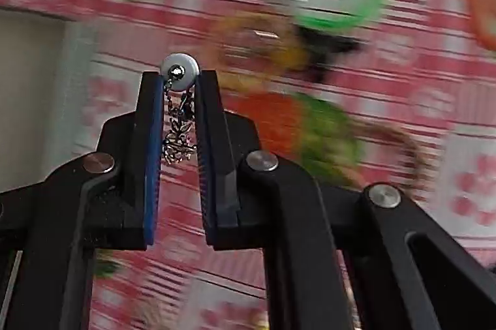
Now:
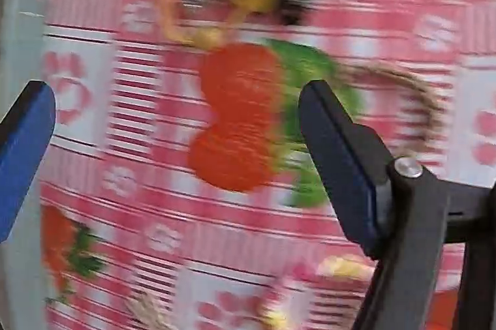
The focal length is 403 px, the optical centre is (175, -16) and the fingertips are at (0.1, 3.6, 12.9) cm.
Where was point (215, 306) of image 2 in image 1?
[216, 313]
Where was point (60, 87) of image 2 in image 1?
[105, 109]
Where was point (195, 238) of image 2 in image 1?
[208, 252]
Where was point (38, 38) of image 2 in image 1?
[87, 63]
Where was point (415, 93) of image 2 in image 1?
[409, 150]
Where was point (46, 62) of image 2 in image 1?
[92, 84]
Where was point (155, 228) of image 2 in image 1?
[173, 240]
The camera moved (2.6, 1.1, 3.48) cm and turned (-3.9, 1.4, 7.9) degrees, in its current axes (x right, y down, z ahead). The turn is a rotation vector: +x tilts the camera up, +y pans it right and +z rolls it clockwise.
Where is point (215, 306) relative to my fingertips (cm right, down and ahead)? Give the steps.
Same point in image 1: (216, 313)
Lens distortion: too large to triangulate
Depth ~ 16.9 cm
Right of the camera ~ 2.2 cm
Down from the camera ~ 17.9 cm
Offset = (right, down, depth) - fingertips = (2.2, 17.9, 16.9) - (0.1, 3.6, 12.9) = (2.1, 14.3, 4.0) cm
Would the fingertips close on that exact spot? no
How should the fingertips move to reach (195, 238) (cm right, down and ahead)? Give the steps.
Same point in image 1: (208, 252)
Lens distortion: too large to triangulate
Depth ~ 18.3 cm
Right of the camera ~ 1.1 cm
Down from the camera ~ 13.5 cm
Offset = (right, down, depth) - fingertips = (1.1, 13.5, 18.3) - (0.1, 3.6, 12.9) = (1.0, 9.9, 5.4) cm
Would the fingertips close on that exact spot? no
